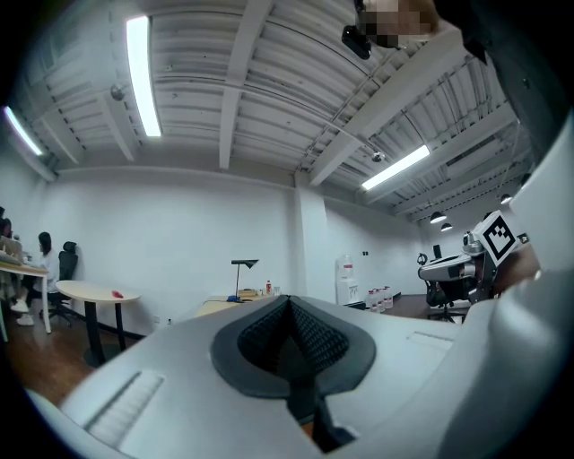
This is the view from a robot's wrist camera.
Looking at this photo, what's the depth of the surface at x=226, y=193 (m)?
It's roughly 2.075 meters from the lens.
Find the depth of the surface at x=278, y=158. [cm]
Its depth is about 231.4 centimeters.
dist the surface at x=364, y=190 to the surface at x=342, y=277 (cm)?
Straight line: 247.8 centimeters.
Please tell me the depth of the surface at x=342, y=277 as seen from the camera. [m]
Maybe 2.320 meters.
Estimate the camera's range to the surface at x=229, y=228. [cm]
It's about 195.4 centimeters away.
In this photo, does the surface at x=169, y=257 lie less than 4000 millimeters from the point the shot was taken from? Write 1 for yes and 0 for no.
1
